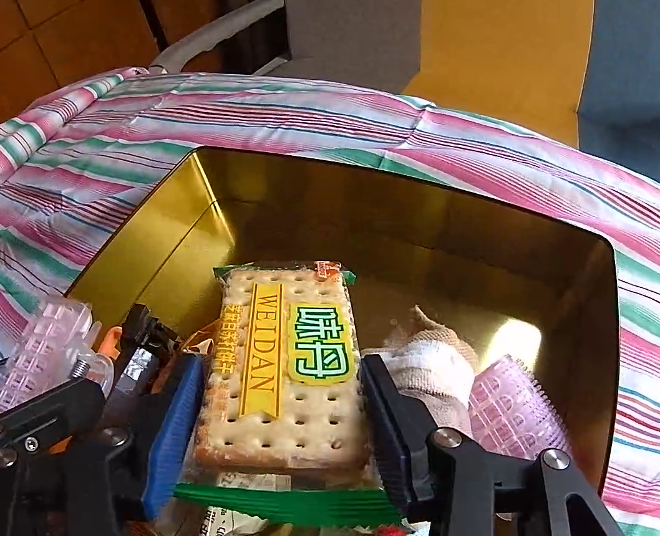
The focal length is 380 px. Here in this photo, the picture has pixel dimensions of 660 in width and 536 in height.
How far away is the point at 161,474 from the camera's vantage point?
0.217 ft

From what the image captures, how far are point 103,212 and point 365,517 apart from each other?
305mm

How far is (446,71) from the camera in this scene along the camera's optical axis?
75.0 cm

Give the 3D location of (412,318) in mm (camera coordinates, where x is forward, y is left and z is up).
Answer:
(206, -45, -28)

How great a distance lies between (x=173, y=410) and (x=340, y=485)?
0.048 metres

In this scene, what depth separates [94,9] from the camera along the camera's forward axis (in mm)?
774

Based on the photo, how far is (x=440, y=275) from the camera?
8.71 inches

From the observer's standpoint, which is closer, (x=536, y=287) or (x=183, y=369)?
(x=183, y=369)

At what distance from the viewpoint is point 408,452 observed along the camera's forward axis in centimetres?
7.6

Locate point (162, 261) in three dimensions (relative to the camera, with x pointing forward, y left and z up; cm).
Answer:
(24.9, 11.6, 0.4)

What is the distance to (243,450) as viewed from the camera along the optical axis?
0.090m

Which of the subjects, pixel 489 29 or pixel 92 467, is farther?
pixel 489 29

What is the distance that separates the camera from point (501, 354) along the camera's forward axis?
18.8 cm

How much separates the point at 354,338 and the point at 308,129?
25.8cm

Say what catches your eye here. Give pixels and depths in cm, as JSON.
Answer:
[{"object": "pink roller", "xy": [515, 409], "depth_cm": 13.5}, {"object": "cracker packet", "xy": [285, 372], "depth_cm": 10.8}, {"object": "rolled white sock", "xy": [429, 372], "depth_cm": 12.4}, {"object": "gold container", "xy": [403, 223], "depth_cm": 22.7}]

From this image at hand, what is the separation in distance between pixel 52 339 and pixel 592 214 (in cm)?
34.3

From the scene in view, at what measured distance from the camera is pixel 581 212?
9.38 inches

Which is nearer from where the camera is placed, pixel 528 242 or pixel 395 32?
pixel 528 242
